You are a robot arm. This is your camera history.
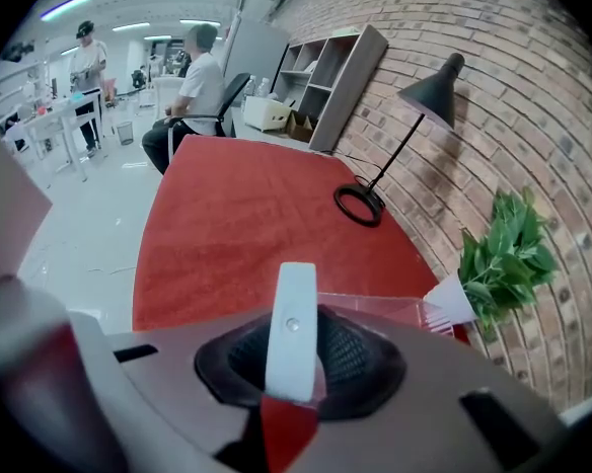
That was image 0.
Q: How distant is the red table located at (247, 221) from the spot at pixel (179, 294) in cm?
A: 15.1 centimetres
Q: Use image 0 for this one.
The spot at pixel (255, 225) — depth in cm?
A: 25.4 centimetres
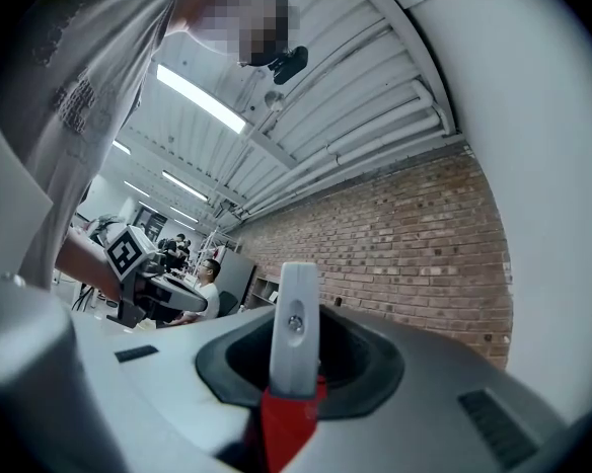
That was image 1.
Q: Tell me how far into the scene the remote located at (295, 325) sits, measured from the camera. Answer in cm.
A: 6.6 centimetres
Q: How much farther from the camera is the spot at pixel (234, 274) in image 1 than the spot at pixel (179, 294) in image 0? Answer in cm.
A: 202.3 centimetres
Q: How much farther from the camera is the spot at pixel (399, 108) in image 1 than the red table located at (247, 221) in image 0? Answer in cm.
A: 52.6 centimetres
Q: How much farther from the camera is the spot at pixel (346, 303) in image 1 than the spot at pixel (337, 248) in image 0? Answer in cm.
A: 77.1 centimetres
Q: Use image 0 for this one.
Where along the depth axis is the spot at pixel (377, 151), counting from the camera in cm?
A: 50.3 centimetres
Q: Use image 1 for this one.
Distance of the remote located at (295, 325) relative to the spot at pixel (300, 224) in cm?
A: 196.5 centimetres
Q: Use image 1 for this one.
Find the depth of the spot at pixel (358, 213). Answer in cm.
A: 134.8 centimetres
